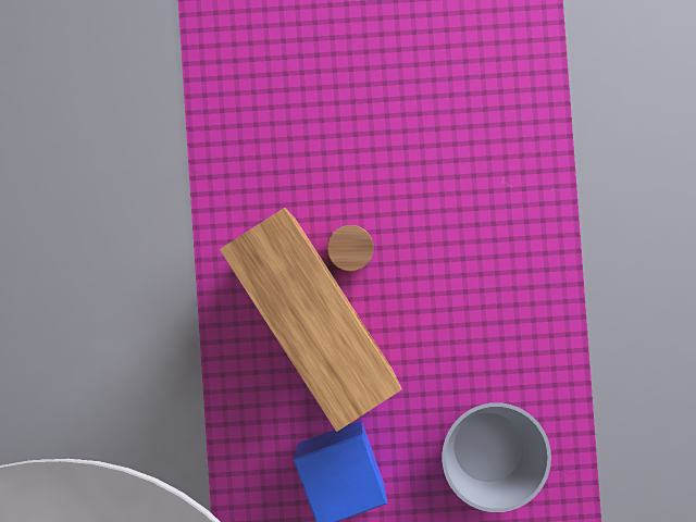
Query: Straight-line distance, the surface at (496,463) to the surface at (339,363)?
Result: 15 cm
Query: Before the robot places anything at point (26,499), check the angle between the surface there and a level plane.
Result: 43°
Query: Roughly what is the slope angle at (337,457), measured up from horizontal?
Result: 0°
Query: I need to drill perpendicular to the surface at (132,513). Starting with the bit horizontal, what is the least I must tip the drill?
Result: 52°
